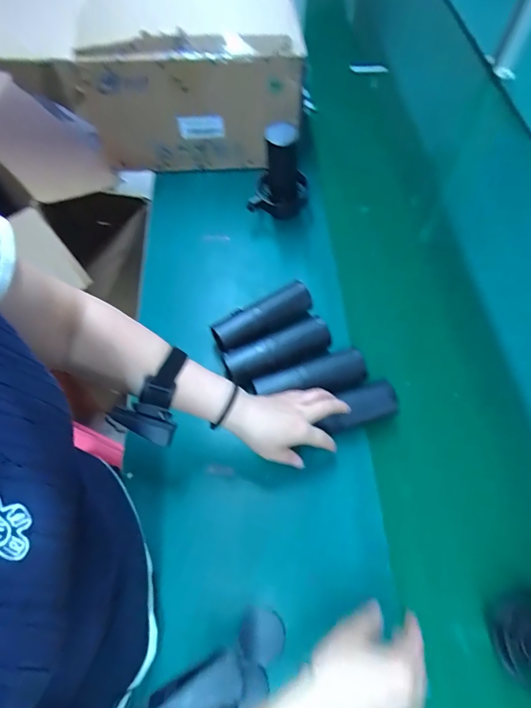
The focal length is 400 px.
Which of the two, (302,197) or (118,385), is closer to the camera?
(118,385)

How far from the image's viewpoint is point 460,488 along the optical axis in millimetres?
1139

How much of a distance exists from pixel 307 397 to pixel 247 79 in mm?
590

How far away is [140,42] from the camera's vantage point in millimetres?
671

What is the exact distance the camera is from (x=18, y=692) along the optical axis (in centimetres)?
17.9

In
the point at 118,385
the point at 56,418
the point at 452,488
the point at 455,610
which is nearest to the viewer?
the point at 56,418

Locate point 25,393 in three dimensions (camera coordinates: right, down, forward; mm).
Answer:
(-140, 23, 235)

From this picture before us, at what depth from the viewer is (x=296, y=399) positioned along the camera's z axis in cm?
50.3

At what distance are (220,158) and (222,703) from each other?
846 mm

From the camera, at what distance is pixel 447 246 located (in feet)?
4.579

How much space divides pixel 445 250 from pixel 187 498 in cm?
127.6

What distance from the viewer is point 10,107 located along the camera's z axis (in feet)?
3.215

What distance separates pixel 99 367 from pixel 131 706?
0.335m

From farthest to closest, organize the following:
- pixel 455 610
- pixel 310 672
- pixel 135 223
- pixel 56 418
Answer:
pixel 135 223
pixel 455 610
pixel 310 672
pixel 56 418

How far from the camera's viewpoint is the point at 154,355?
1.417 ft

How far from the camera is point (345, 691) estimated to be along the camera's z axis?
313mm

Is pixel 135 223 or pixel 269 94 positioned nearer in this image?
pixel 269 94

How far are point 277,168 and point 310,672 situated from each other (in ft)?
2.290

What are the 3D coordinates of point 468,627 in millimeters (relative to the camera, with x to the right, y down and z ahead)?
(270, 363, 536)

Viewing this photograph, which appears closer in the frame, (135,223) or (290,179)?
(290,179)

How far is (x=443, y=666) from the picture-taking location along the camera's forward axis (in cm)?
53.4

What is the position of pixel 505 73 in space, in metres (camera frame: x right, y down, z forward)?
(0.635, -0.743, 1.069)

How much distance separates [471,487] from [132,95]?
49.16 inches
